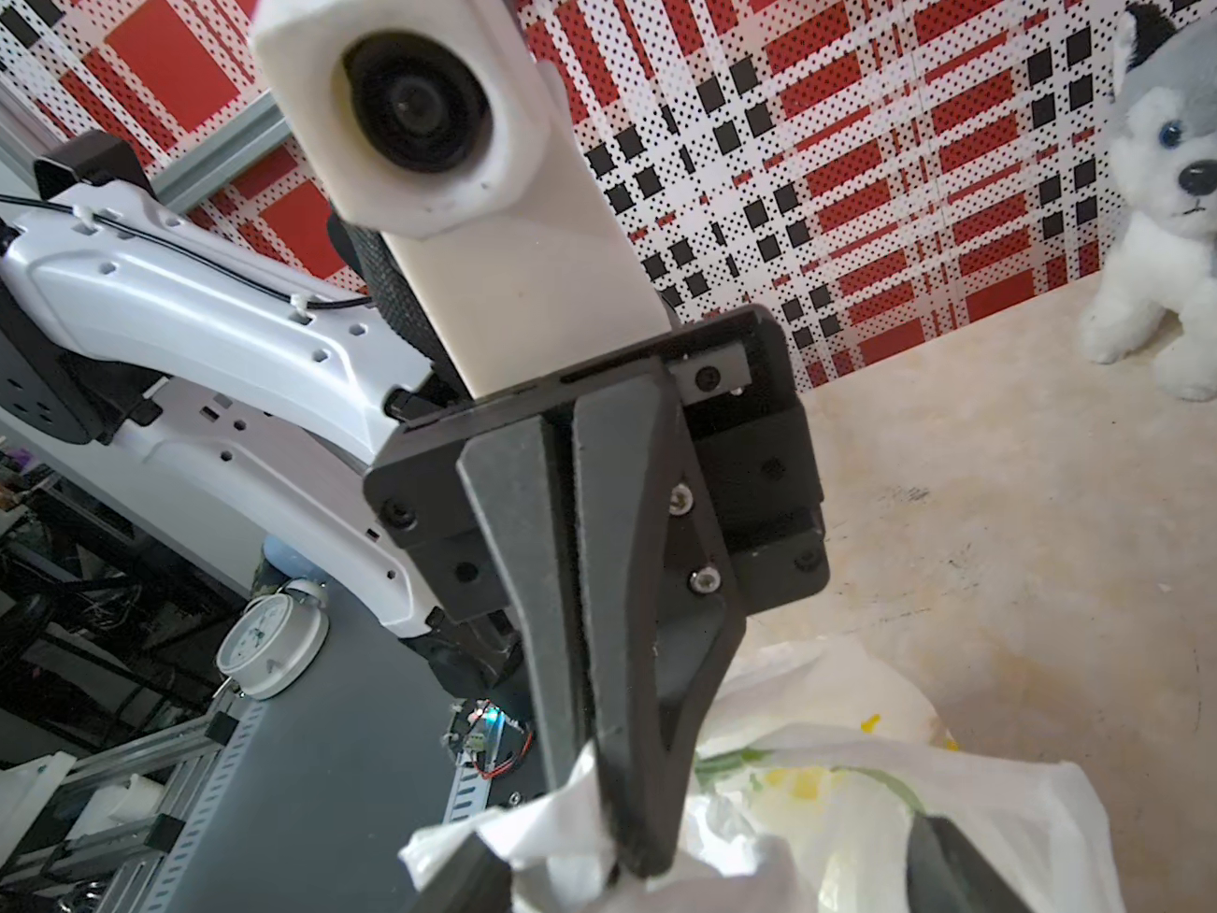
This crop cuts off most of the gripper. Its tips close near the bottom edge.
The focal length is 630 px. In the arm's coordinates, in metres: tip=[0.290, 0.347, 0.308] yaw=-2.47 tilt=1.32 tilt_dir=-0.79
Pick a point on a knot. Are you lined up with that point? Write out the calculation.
Knot: at (576, 883)
Going straight down, the gripper lands at: (706, 876)
Error right in the image ~ -0.013 m
Error up in the image ~ -0.005 m
Image right, in the arm's axes = (cos(yaw), sin(yaw)) = (cos(-2.47), sin(-2.47)) = (-0.783, -0.622)
Image up, in the arm's axes = (-sin(yaw), cos(yaw)) = (0.622, -0.783)
Move = error right * image right + error up * image up = -0.013 * (-0.783, -0.622) + (-0.005) * (0.622, -0.783) = (0.007, 0.012) m
Target = tip + move = (0.290, 0.347) + (0.007, 0.012) = (0.297, 0.359) m
Length of the move = sqrt(0.007**2 + 0.012**2) = 0.014 m
Lined up (within 0.02 m)? 0.014 < 0.02, so yes
